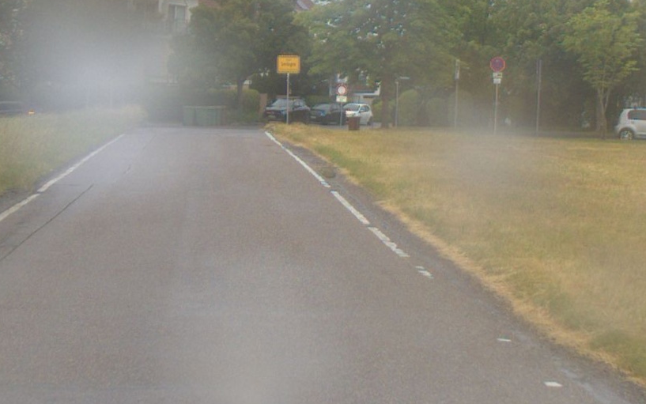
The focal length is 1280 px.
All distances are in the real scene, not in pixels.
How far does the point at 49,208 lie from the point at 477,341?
10.3 metres

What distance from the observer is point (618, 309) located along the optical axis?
9177 millimetres

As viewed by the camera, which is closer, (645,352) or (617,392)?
(617,392)

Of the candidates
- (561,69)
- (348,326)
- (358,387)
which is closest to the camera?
(358,387)

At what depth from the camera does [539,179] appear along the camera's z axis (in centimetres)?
2141

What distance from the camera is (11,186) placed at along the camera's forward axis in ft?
66.3

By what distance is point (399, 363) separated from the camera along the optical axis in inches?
299

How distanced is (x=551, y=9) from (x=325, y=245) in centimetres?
5686

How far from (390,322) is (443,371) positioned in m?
1.51

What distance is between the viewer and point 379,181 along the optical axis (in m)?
21.7

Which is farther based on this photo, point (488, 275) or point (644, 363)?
point (488, 275)

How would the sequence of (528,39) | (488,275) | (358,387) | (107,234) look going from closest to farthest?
1. (358,387)
2. (488,275)
3. (107,234)
4. (528,39)

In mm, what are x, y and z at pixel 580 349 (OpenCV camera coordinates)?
(1637, 890, 8332)

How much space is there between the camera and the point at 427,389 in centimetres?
699

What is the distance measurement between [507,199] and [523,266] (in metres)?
6.32

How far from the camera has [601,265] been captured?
11.5m

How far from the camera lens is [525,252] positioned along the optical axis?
41.1ft

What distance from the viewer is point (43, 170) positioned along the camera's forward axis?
24.1 metres

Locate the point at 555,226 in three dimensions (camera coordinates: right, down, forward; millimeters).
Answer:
(2635, 252, 14704)

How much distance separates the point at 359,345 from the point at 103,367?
1.65 m

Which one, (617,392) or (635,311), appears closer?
(617,392)

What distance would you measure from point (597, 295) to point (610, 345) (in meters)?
1.59

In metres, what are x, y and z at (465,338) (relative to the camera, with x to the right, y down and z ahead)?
(0.93, 0.85, 8.52)
